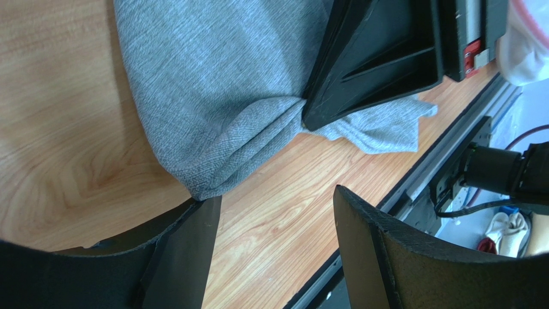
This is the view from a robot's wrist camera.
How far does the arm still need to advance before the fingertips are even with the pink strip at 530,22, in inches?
11.0 inches
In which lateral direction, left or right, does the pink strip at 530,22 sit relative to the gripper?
Right
